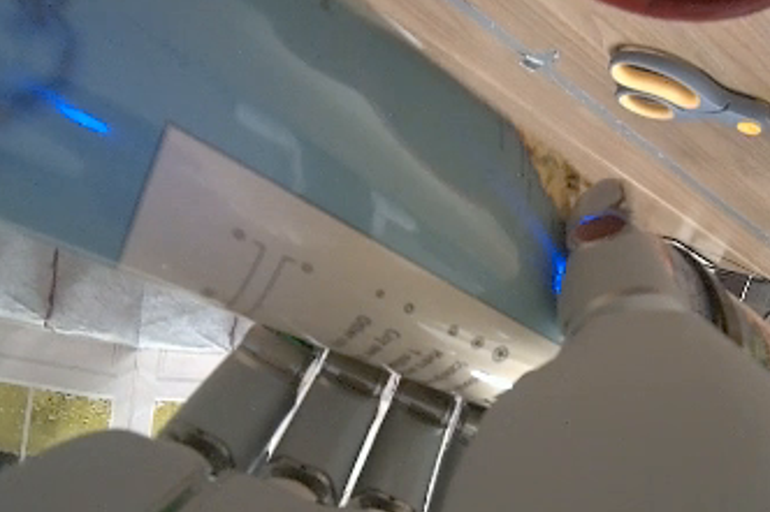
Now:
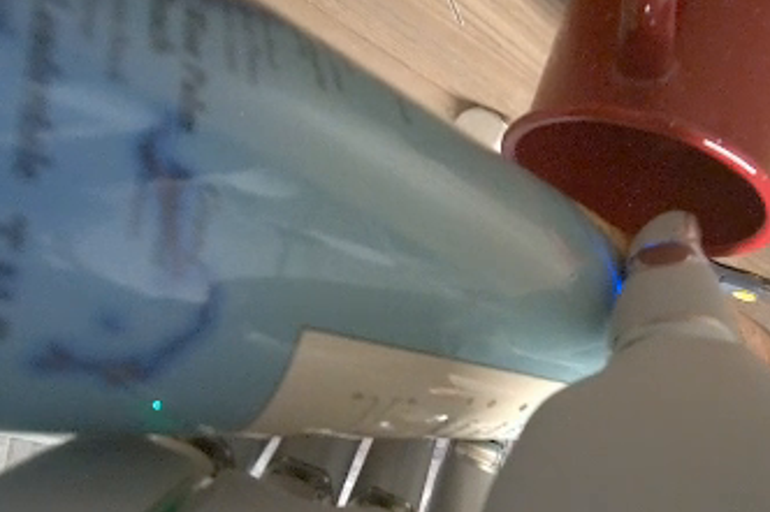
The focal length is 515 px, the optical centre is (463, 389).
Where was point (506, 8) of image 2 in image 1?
out of view
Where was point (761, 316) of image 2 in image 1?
[760, 157]
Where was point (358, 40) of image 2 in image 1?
out of view
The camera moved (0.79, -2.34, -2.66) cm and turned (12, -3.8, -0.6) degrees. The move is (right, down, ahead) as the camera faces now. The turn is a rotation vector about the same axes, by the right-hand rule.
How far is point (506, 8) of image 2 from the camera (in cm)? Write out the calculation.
Same point in image 1: out of view, so can't triangulate
Depth ~ 22.9 cm
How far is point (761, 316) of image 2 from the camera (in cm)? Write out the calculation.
Same point in image 1: (760, 157)
Lens distortion: small, but non-square pixels can throw off triangulation
Depth ~ 49.0 cm
